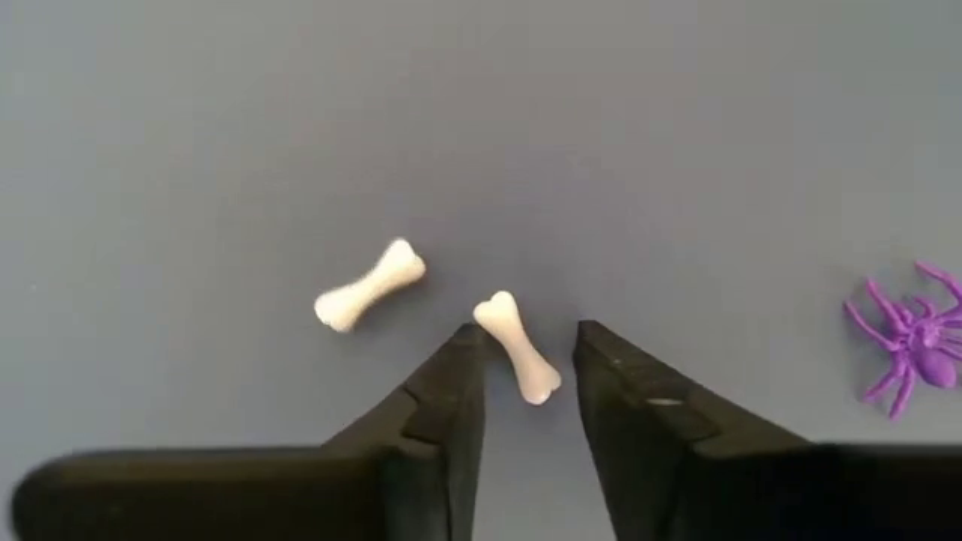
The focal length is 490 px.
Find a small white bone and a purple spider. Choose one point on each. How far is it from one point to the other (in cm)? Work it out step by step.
Small white bone: pixel (496, 313), depth ≈ 10.5 cm
Purple spider: pixel (917, 346), depth ≈ 10.7 cm
Difference in the image plane ≈ 9.4 cm
Depth difference = 10.7 − 10.5 = 0.2 cm
Total distance = √(difference in the image plane² + depth difference²) = √(9.4² + 0.2²) = 9.4 cm
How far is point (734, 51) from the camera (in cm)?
10.5
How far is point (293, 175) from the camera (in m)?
0.11
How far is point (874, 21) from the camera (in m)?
0.10
